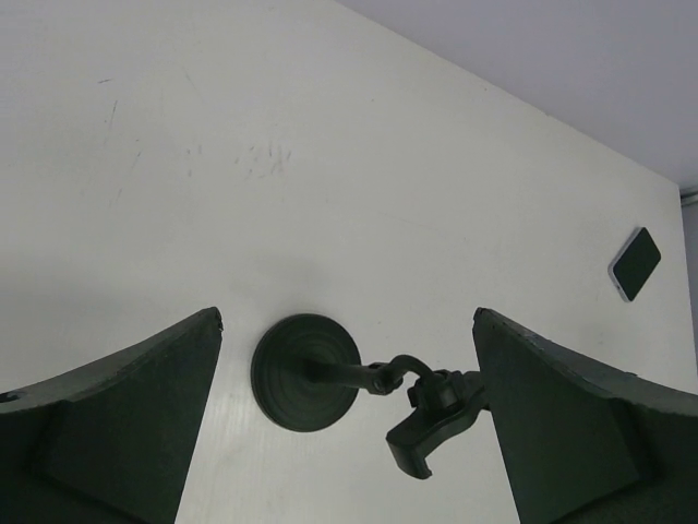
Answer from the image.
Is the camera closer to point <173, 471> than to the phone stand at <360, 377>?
Yep
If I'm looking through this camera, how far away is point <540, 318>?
Roughly 59.5 cm
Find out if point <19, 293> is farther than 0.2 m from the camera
Yep
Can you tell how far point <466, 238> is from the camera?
Roughly 55.5 cm
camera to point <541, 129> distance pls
Roughly 67.2 cm
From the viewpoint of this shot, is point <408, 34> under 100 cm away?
Yep
